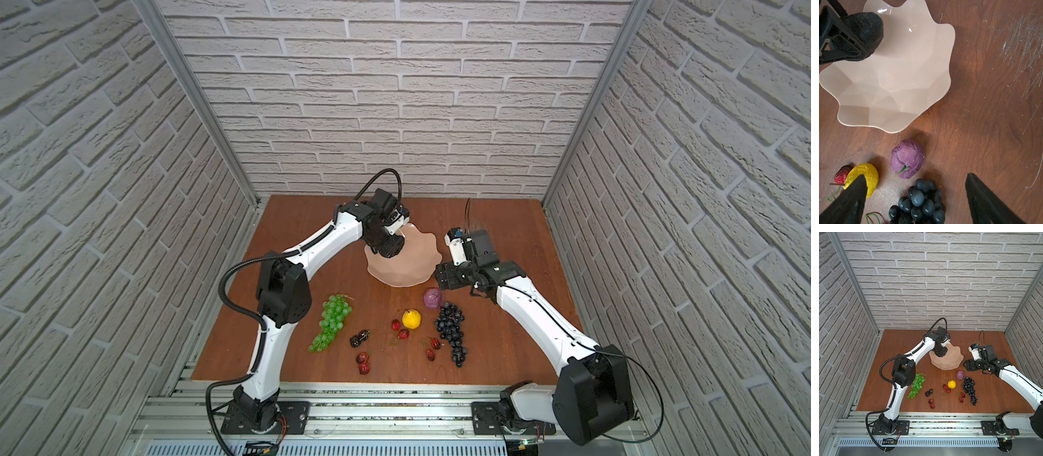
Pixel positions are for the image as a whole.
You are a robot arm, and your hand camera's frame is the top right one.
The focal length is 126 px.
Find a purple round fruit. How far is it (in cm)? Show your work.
Position in the image: (907, 159)
Edge pixels: (896, 147), (919, 169)
Apparent size = √((919 - 896)² + (169 - 147)²) = 32 px
Real size ≈ 5.1 cm
Distance = focal length × real size / apparent size = 126 × 5.1 / 32 = 20.1 cm
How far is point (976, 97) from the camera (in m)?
0.249
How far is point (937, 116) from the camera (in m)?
0.255
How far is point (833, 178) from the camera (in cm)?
26.9
